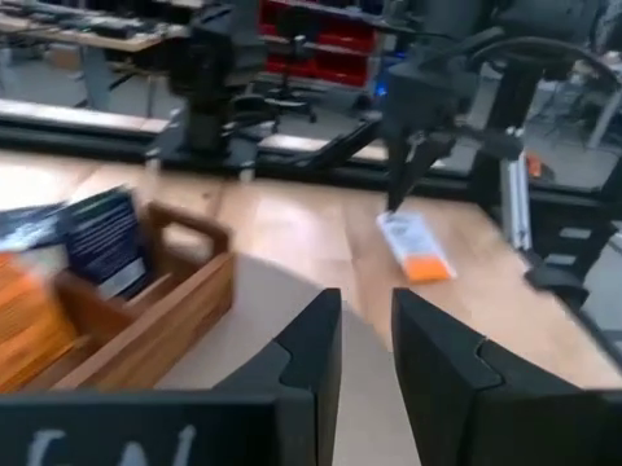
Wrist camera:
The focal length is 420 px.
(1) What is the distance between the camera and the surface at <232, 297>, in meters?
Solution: The depth of the surface at <232, 297> is 0.307 m.
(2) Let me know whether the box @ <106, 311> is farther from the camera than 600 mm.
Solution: no
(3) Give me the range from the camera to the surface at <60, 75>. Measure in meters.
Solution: Measured from the camera, the surface at <60, 75> is 3.379 m away.
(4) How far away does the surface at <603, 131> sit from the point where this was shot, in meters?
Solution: In this image, the depth of the surface at <603, 131> is roughly 3.828 m.
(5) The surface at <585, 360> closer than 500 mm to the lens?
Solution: yes
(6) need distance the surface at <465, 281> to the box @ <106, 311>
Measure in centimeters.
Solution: The Euclidean distance from the surface at <465, 281> to the box @ <106, 311> measures 30.3 cm.
